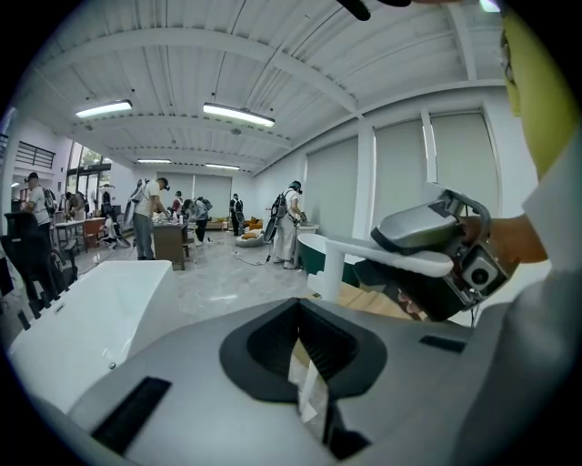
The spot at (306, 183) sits 3.30 m from the camera.
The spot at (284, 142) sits 3.10 m from the camera.
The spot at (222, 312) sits 1.18 m from the camera.
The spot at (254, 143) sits 3.36 m from the camera.
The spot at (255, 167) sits 4.91 m from the camera.
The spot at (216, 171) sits 4.40 m from the camera.
